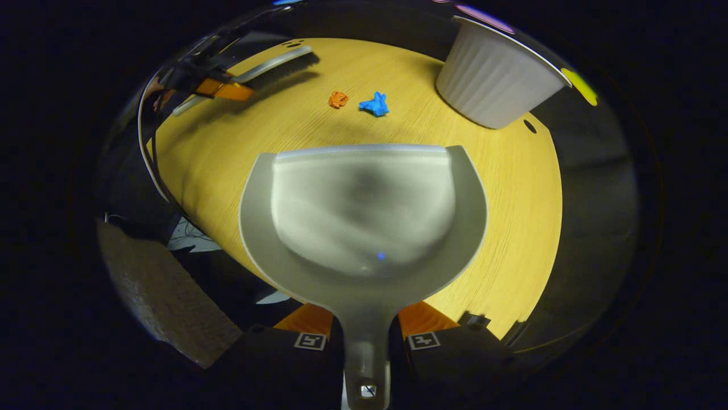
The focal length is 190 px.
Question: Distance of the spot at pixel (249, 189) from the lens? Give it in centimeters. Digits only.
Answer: 14.3

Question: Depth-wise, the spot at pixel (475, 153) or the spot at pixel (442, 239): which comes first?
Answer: spot at pixel (442, 239)

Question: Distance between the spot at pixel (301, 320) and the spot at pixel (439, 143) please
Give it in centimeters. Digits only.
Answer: 30.0

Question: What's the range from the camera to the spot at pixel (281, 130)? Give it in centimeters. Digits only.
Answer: 23.8

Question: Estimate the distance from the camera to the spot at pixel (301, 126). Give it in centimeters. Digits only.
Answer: 24.2

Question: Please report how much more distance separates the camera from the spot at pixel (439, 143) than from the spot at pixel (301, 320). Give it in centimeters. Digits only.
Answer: 16.3

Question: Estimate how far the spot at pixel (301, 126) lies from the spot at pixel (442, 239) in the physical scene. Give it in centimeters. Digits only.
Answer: 25.9

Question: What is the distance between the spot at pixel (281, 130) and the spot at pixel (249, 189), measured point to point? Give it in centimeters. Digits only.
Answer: 15.5

